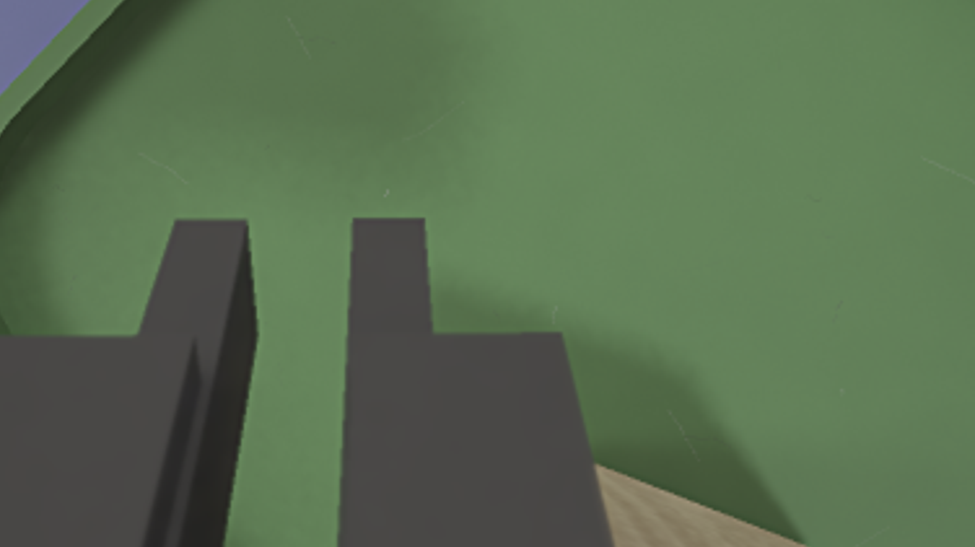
Relative to the gripper's current aim, how far over and up or down is the point at x=768, y=535?

3 inches to the right, 3 inches down.

How far ahead, along the approach direction, is the tray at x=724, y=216 from the gripper fingers?

2 inches.

Is the tray within 1 inch of the gripper's line of approach?

No.

